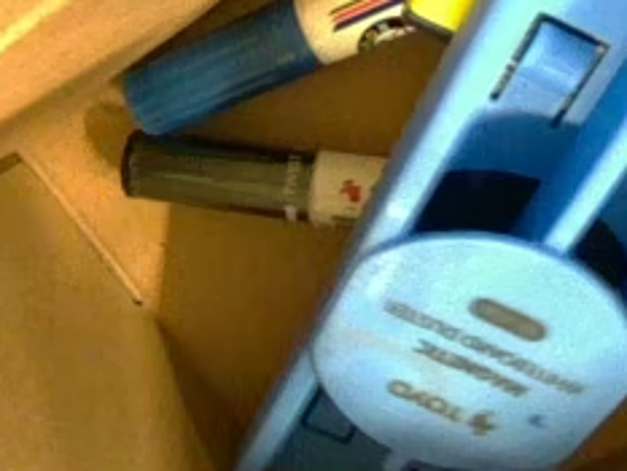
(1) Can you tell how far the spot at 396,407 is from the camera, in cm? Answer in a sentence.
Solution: The spot at 396,407 sits 15.2 cm from the camera.
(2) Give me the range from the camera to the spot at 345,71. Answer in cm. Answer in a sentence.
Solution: Seen from the camera, the spot at 345,71 lies at a depth of 17.2 cm.
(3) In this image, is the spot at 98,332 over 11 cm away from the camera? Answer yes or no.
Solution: yes
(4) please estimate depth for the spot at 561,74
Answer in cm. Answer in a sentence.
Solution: From where the picture was taken, the spot at 561,74 is about 12.1 cm away.
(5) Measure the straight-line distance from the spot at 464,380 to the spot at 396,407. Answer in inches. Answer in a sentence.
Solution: A string stretched from the spot at 464,380 to the spot at 396,407 would measure 0.6 in.
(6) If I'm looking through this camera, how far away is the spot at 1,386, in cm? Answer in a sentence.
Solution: The camera is separated from the spot at 1,386 by 16.0 cm.
